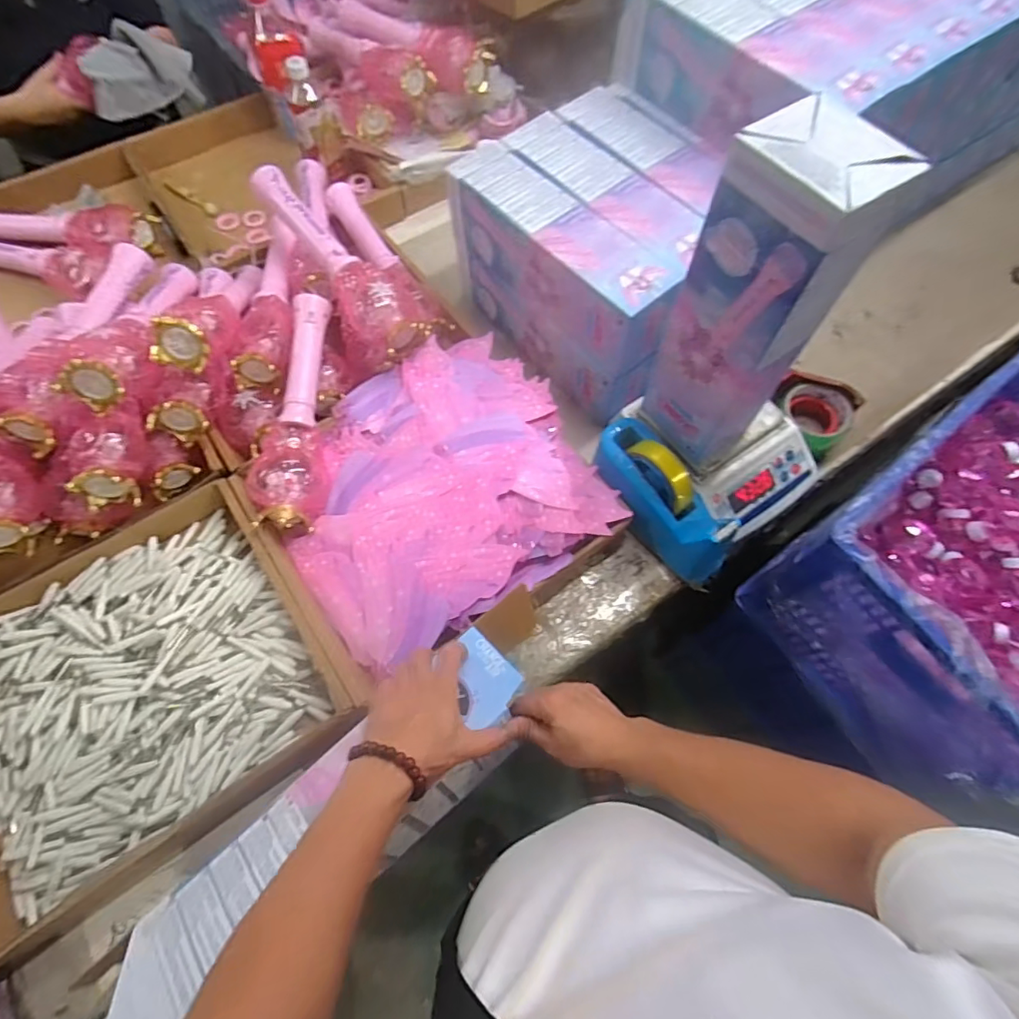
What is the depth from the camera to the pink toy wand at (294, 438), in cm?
69.2
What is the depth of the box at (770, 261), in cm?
53.3
